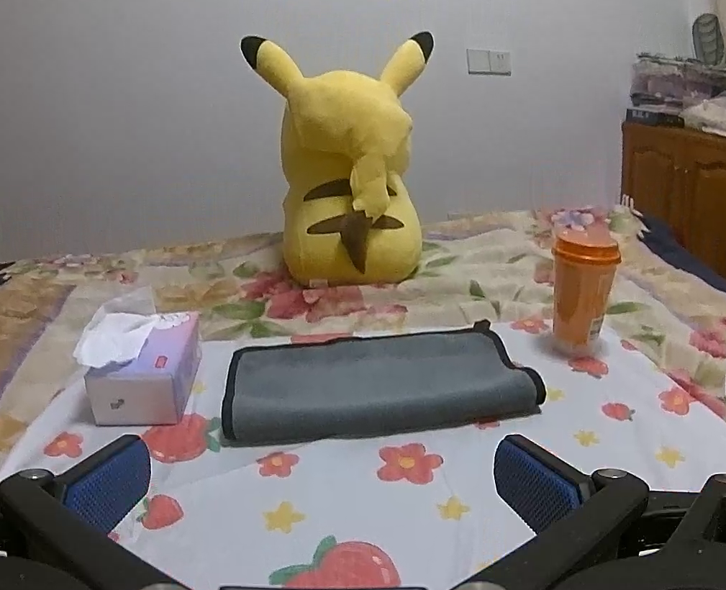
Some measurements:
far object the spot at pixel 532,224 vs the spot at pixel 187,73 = spot at pixel 187,73
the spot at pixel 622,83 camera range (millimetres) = 1891
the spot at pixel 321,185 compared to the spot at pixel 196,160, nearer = spot at pixel 321,185
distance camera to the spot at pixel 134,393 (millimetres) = 467
